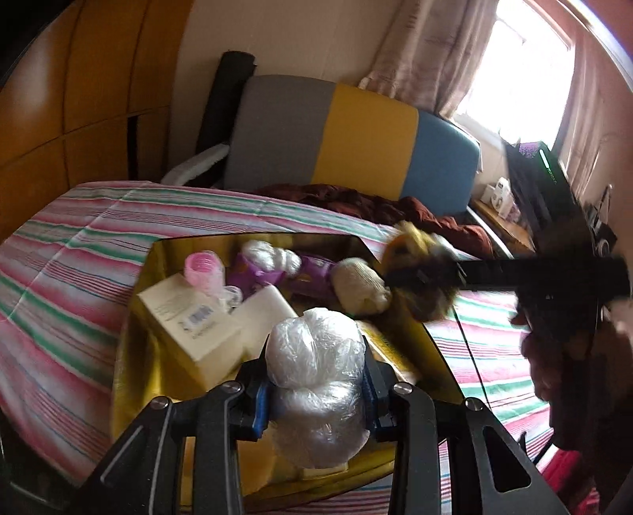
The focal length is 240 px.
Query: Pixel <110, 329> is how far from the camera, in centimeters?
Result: It's 19 cm away.
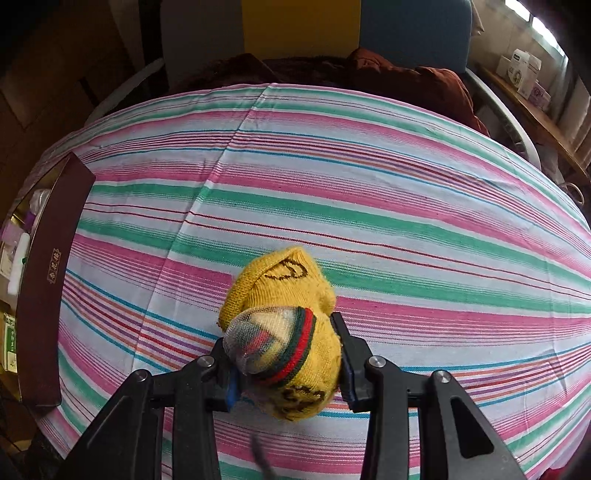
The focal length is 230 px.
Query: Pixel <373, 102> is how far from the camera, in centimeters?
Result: It's 22 cm away.
